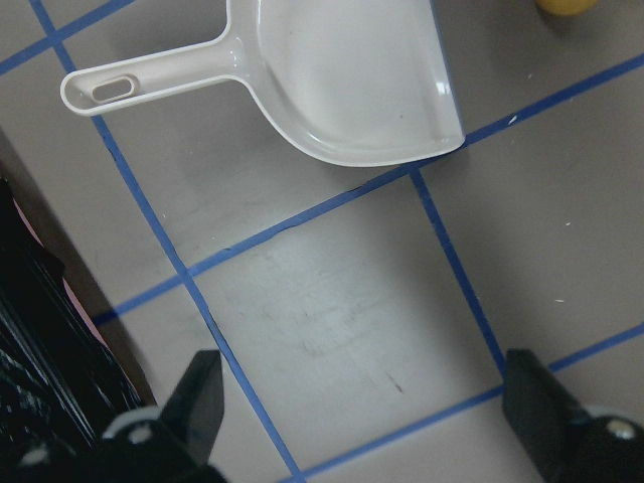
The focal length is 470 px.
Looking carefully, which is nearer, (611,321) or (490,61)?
(490,61)

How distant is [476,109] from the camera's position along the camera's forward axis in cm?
41.6

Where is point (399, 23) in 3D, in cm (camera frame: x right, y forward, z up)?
(5.9, 39.8, 18.3)

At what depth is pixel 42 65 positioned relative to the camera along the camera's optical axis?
16.38 inches

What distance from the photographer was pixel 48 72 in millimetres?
417

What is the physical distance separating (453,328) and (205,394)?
1.218 ft

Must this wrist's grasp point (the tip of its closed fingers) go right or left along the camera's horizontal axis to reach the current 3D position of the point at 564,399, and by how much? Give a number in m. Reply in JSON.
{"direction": "right", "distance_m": 0.043}

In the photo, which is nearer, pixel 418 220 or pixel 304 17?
pixel 304 17

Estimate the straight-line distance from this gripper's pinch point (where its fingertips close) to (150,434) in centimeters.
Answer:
8.0

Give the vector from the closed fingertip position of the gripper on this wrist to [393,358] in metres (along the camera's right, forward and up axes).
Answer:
(0.051, 0.306, -0.078)

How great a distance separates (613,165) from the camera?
1.388 feet

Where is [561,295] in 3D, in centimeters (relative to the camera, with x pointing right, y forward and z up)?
(22.1, 44.8, -5.3)

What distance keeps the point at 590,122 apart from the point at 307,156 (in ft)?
0.830

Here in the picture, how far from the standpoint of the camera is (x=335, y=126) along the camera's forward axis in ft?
1.375

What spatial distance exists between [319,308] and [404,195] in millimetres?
134

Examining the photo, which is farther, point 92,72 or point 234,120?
point 234,120

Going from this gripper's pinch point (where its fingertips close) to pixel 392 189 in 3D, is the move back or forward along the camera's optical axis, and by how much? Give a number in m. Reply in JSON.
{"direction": "forward", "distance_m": 0.273}

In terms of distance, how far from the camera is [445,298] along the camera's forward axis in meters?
0.452

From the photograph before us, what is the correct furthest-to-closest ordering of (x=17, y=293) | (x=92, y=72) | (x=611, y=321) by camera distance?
(x=611, y=321) > (x=17, y=293) > (x=92, y=72)

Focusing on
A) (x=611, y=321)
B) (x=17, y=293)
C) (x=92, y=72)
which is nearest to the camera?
(x=92, y=72)

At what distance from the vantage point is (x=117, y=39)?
411mm

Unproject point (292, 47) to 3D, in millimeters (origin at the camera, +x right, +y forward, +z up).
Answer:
(-33, 406, 166)

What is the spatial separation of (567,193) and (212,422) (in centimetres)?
40.0

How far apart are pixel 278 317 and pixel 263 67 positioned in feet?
0.757

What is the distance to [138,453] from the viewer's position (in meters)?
0.090

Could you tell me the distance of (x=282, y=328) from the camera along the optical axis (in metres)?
0.461

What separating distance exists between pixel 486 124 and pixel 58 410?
0.449 meters
